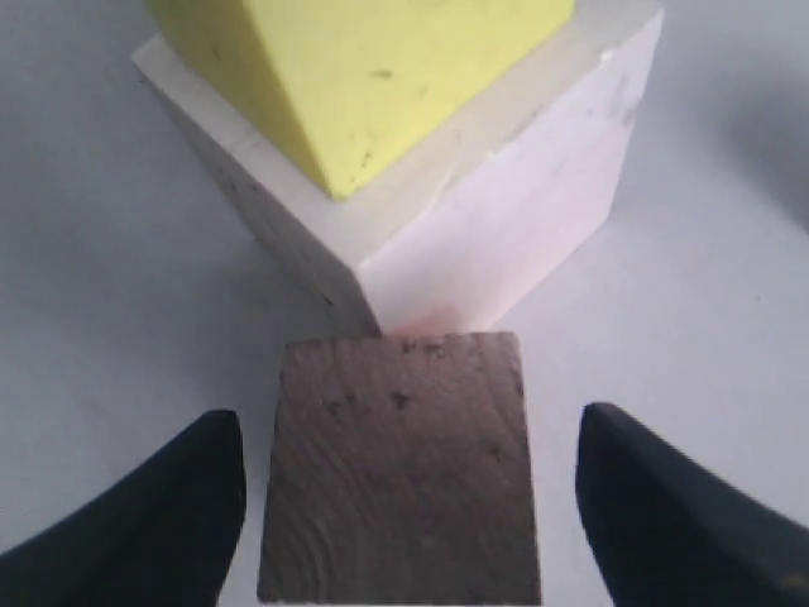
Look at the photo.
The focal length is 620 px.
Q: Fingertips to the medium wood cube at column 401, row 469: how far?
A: It measures 0.5 cm.
